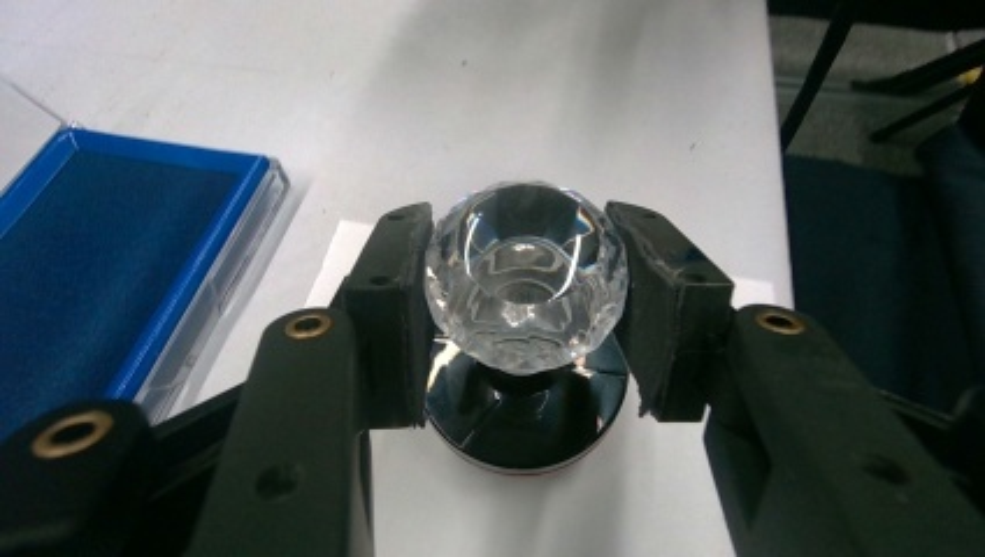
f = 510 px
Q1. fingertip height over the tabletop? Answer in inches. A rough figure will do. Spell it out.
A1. two inches

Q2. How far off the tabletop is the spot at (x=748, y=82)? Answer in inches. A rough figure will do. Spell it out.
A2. zero inches

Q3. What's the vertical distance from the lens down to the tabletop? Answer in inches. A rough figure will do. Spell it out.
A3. six inches

